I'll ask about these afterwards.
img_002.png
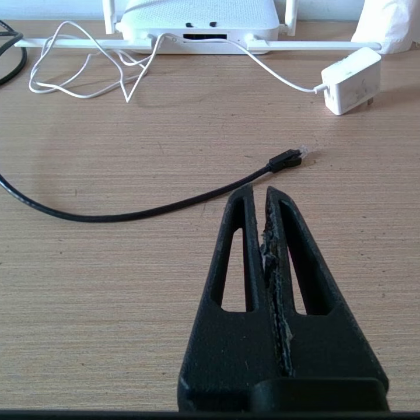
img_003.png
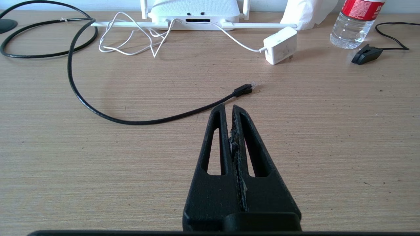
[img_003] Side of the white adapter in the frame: right.
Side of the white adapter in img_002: right.
